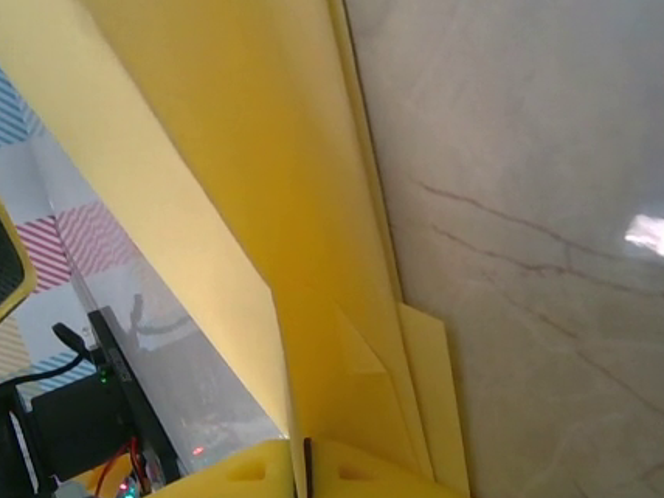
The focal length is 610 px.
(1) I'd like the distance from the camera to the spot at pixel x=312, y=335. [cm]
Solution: It's about 7.7cm away.
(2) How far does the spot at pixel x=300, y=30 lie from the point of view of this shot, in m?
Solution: It's 0.063m away.
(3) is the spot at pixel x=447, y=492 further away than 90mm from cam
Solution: nope
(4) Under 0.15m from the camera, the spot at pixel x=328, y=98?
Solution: yep
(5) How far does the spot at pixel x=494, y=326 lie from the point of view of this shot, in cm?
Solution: It's 6.0cm away.
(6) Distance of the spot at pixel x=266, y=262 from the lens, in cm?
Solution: It's 7.2cm away.
